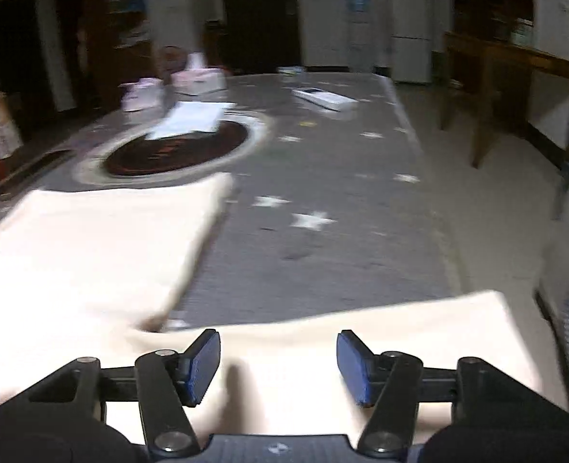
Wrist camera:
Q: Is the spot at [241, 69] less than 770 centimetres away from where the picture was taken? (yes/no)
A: Yes.
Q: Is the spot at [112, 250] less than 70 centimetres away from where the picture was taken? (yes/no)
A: Yes.
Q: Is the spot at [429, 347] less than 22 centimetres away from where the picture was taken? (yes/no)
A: Yes.
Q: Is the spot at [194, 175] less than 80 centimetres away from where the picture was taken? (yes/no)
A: Yes.
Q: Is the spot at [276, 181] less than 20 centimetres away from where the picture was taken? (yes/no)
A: No.
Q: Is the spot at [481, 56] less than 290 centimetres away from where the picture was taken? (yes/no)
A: Yes.
